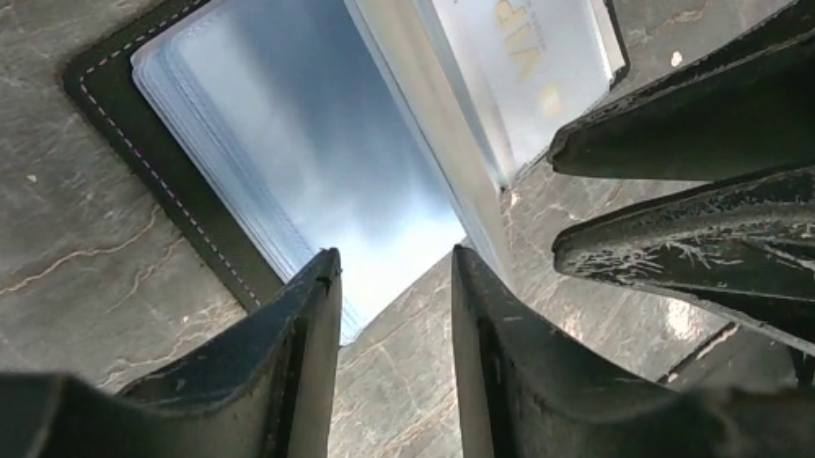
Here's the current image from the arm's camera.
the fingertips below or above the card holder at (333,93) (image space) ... below
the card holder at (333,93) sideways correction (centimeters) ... left by 1.5
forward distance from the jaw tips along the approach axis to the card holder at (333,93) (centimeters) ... 4.0
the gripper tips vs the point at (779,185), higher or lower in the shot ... lower
